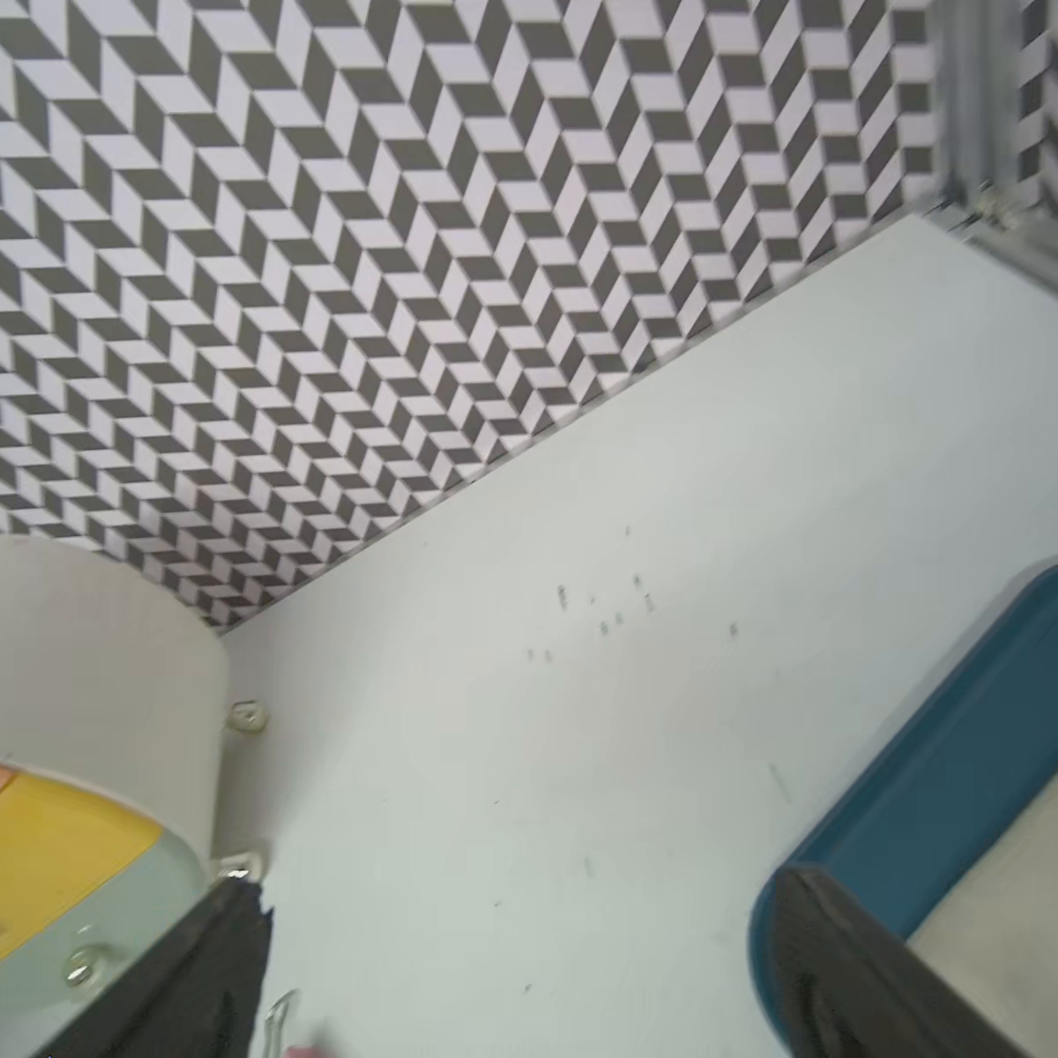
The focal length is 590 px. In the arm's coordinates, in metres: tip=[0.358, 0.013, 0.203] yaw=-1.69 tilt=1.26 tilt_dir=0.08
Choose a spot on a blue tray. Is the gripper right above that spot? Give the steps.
Blue tray: pixel (964, 761)
Spot straight below the gripper: (764, 1029)
Error right in the image ≈ 0.095 m
Error up in the image ≈ 0.070 m
Image right, in the arm's axes = (cos(yaw), sin(yaw)) = (cos(-1.69), sin(-1.69)) = (-0.119, -0.993)
Image up, in the arm's axes = (-sin(yaw), cos(yaw)) = (0.993, -0.119)
Move = error right × image right + error up × image up = 0.095 × (-0.119, -0.993) + 0.070 × (0.993, -0.119) = (0.058, -0.103) m
New position = tip + move = (0.358, 0.013) + (0.058, -0.103) = (0.416, -0.090) m
Distance to move = √(0.058² + (-0.103)²) = 0.118 m
Lined up (within 0.02 m)? 0.118 ≥ 0.02, so no
